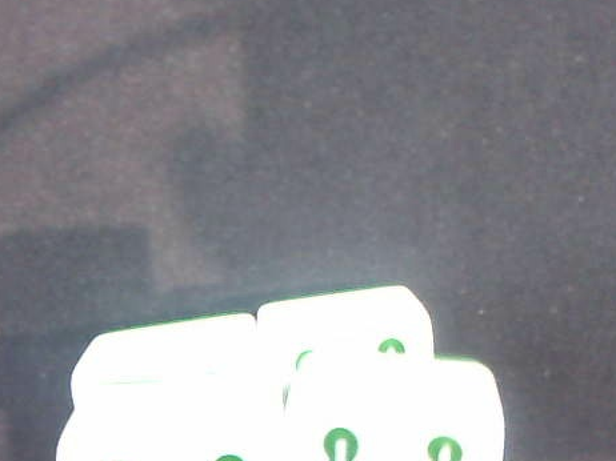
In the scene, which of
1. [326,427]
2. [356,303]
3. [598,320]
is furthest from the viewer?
[598,320]

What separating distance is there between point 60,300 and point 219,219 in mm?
37

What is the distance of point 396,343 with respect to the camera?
114 millimetres

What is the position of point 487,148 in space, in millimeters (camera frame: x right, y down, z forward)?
(39, -18, 131)

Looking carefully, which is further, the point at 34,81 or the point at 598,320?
the point at 598,320

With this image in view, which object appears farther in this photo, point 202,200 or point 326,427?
point 202,200

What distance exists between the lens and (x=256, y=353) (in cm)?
11.1

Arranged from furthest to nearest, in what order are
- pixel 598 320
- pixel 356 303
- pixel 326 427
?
1. pixel 598 320
2. pixel 356 303
3. pixel 326 427

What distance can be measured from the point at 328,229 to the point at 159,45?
0.049 metres

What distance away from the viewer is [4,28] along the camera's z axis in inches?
4.63

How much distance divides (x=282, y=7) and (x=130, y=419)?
0.267ft

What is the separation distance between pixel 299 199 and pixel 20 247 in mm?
57

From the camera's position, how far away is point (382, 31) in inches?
4.89

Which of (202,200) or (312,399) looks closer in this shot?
(312,399)

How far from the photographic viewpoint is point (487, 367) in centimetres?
14.1

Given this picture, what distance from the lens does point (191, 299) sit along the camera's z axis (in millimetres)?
131

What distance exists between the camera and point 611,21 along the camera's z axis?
0.128 meters

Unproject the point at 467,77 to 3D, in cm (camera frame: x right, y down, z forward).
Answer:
(3.4, -3.2, 12.8)

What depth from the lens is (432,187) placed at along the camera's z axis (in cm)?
13.1

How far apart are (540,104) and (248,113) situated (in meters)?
0.063

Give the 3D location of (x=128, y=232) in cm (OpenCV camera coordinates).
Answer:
(-3.7, 0.1, 12.7)

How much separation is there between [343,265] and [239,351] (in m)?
0.032

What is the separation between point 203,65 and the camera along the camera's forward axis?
12.2 centimetres
